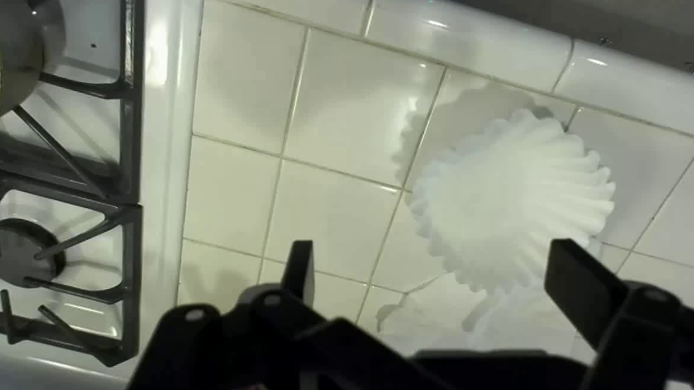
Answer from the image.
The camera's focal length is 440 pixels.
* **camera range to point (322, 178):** 35.7 centimetres
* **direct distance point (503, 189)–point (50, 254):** 39.2 centimetres
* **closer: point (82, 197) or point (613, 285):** Point (613, 285)
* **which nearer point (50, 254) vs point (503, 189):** Point (503, 189)
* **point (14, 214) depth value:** 39.5 centimetres
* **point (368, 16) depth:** 29.7 centimetres
